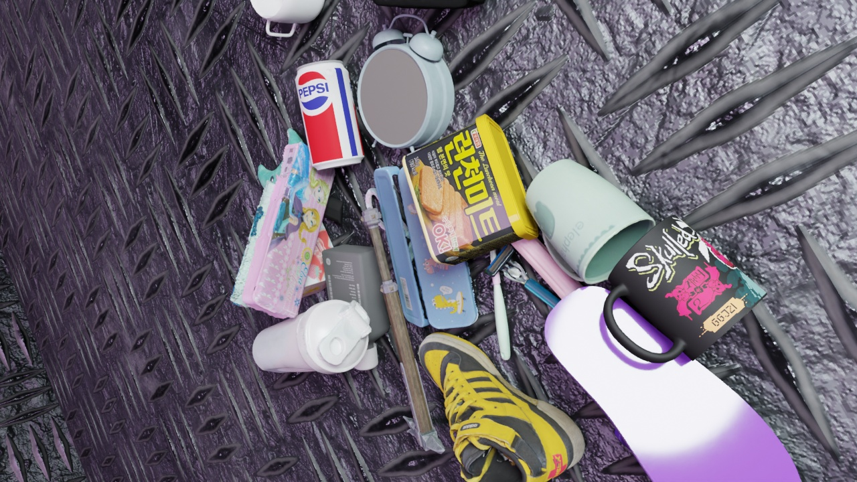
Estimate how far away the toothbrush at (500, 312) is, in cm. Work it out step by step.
Edge pixels: (493, 250), (506, 360)
Real size across the view: about 12.9 cm
Apparent size = sqrt((506 - 493)^2 + (360 - 250)^2) = 111 px
Focal length: about 610 px
Distance from the camera = focal length * real size / apparent size = 610 * 12.9 / 111 = 70.9 cm
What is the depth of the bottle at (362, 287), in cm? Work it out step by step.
Edge pixels: (344, 244), (367, 370)
Real size across the view: about 18.0 cm
Apparent size = sqrt((367 - 344)^2 + (370 - 244)^2) = 128 px
Distance from the camera = focal length * real size / apparent size = 610 * 18.0 / 128 = 85.8 cm
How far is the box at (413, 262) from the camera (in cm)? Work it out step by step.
Edge pixels: (403, 170), (438, 329)
Real size across the view: about 19.9 cm
Apparent size = sqrt((438 - 403)^2 + (329 - 170)^2) = 163 px
Distance from the camera = focal length * real size / apparent size = 610 * 19.9 / 163 = 74.5 cm
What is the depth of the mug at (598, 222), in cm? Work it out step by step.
Edge pixels: (533, 178), (622, 256)
Real size across the view: about 11.5 cm
Apparent size = sqrt((622 - 533)^2 + (256 - 178)^2) = 118 px
Distance from the camera = focal length * real size / apparent size = 610 * 11.5 / 118 = 59.4 cm
